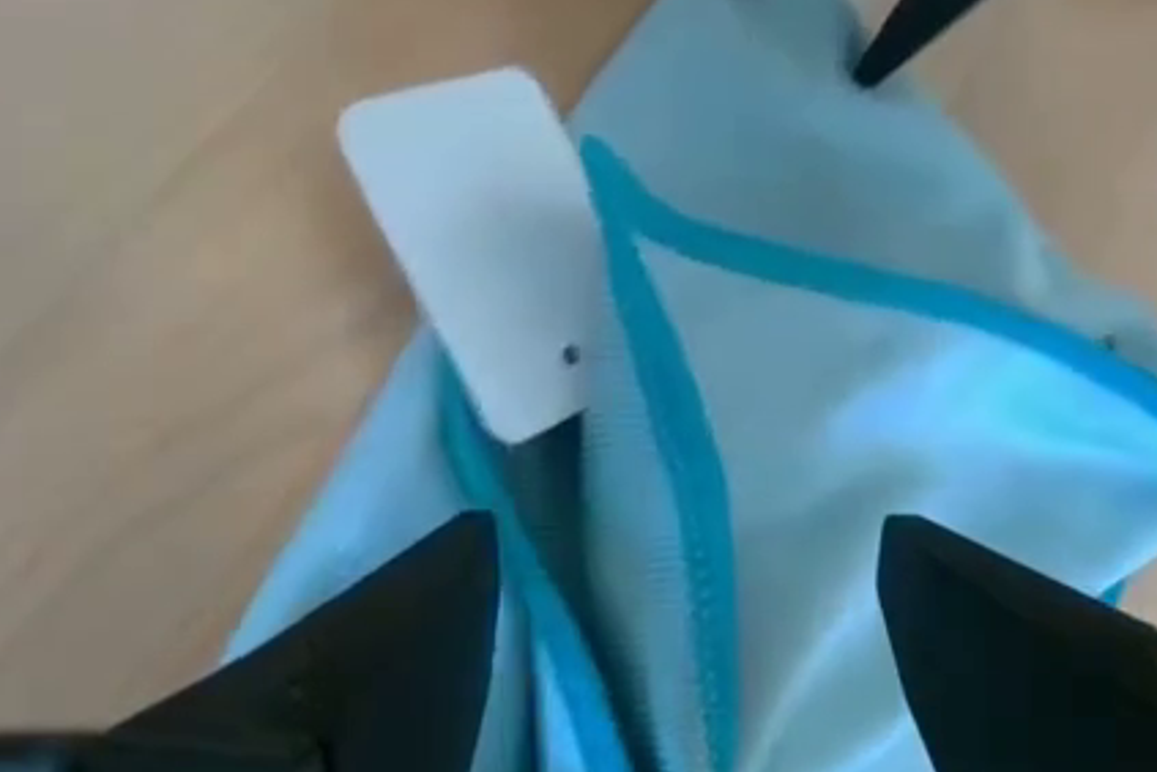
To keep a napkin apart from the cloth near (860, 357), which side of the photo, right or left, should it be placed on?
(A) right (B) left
B
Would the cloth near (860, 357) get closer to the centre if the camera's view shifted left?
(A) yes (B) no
B
